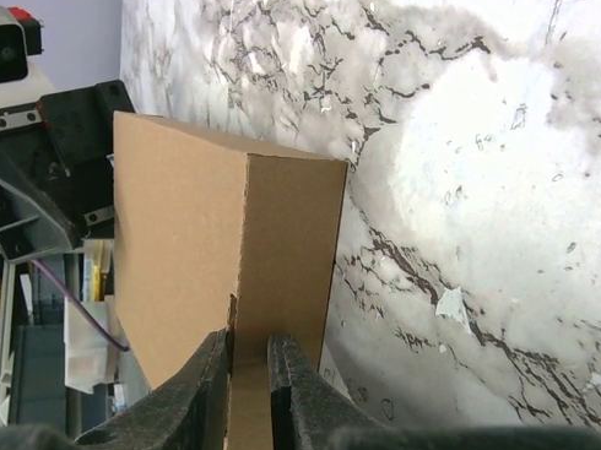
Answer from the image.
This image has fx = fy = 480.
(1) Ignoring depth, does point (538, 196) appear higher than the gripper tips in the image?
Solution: yes
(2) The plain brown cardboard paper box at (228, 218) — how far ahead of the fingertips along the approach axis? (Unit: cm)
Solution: 2.2 centimetres
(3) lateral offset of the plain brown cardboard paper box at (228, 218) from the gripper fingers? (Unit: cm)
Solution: 0.6 centimetres to the left
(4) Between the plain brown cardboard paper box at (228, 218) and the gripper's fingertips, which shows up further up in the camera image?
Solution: the plain brown cardboard paper box at (228, 218)
